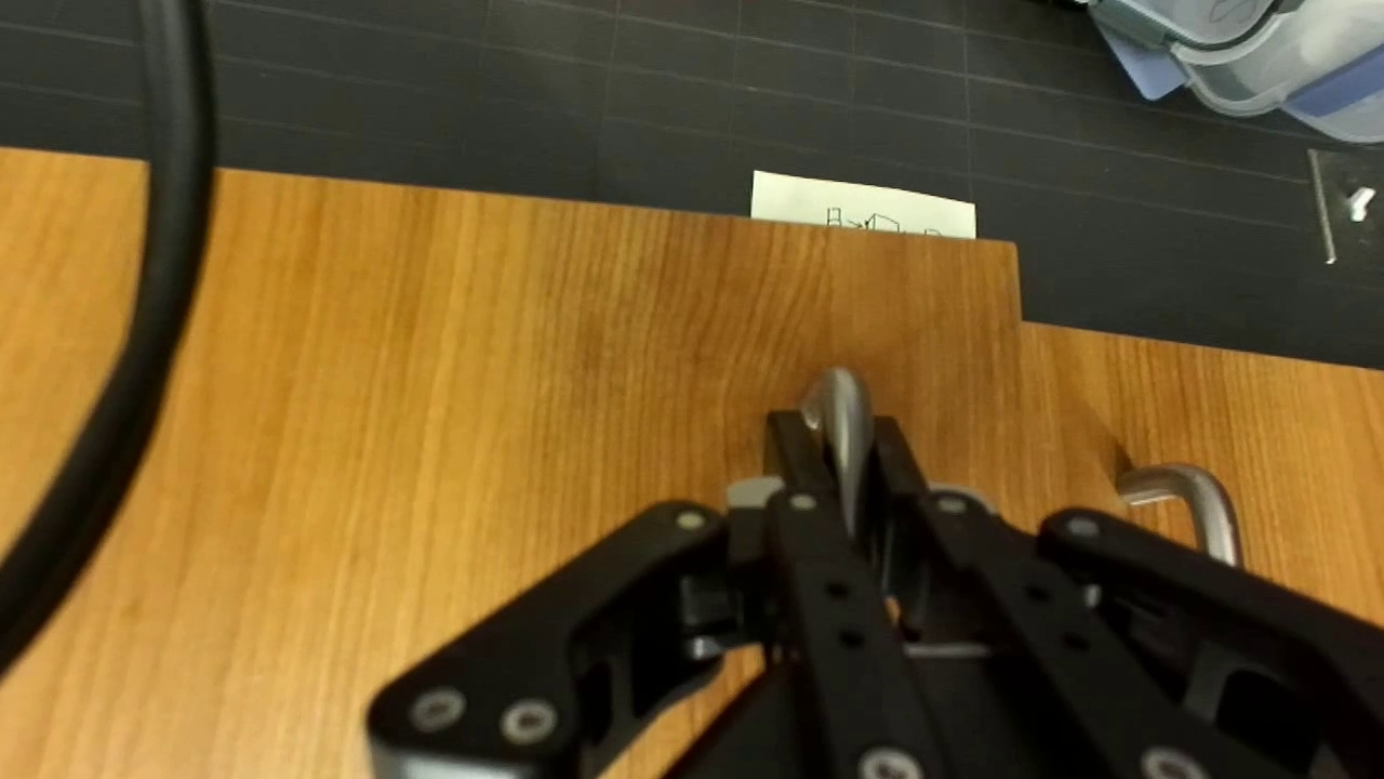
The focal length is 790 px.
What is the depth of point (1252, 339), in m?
0.654
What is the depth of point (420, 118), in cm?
58.8
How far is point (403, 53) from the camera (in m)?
0.599
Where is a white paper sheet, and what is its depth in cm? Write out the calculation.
Pixel: (790, 198)
Opposite edges: (751, 194), (974, 218)
Size in the image = √((974 − 751)² + (218 − 194)²) = 224 px
Real size ≈ 18.2 cm
Depth = focal length × real size ÷ size in the image = 790 × 18.2 ÷ 224 = 64.2 cm
